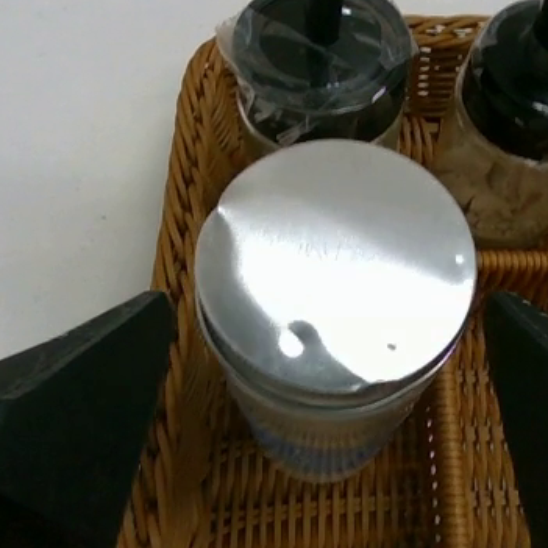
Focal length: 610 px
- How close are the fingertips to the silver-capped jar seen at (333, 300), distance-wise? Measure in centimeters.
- 3.1cm.
